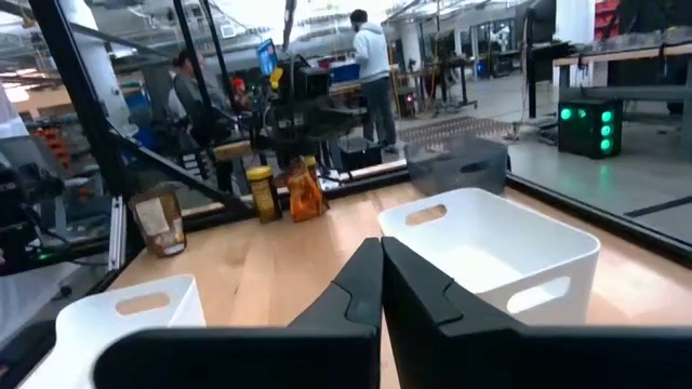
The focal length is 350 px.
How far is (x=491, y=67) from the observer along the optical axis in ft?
15.119

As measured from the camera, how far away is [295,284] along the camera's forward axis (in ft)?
1.452

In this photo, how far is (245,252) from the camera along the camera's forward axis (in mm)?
564

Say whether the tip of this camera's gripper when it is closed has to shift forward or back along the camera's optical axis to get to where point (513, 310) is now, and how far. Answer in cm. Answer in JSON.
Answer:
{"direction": "forward", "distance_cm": 16.5}

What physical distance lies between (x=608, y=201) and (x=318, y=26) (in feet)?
10.209

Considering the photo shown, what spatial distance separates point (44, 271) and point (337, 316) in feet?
2.757

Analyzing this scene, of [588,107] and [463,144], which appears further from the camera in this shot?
[588,107]

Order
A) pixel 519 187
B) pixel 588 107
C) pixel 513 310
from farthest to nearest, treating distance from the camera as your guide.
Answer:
pixel 588 107 → pixel 519 187 → pixel 513 310

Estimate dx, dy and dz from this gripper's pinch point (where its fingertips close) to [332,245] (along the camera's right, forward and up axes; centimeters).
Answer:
(-3.0, 41.8, -5.9)

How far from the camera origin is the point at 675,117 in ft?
10.936

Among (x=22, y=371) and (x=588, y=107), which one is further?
(x=588, y=107)

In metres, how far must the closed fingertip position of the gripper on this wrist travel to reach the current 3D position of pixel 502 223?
0.334

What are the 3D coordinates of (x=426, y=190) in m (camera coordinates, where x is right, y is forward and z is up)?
(0.150, 0.652, 0.006)

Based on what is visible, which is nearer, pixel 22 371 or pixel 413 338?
pixel 413 338

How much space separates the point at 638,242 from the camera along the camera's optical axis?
393 mm

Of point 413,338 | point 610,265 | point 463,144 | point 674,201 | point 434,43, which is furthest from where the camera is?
point 434,43

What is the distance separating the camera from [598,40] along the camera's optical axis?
346.6cm

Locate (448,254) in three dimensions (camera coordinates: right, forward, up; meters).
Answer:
(0.128, 0.439, -0.076)

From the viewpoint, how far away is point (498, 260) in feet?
1.332

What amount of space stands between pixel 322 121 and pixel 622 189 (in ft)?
9.146

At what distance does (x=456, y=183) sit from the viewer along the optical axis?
60.5 centimetres

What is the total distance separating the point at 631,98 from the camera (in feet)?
10.225

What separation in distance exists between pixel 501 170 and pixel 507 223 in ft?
0.836

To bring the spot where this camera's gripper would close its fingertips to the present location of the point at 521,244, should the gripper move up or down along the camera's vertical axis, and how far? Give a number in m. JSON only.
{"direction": "down", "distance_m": 0.035}

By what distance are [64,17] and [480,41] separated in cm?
478.9

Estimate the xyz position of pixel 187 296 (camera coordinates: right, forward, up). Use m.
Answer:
(-0.152, 0.336, -0.099)

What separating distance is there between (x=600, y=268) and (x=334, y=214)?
40.7 centimetres
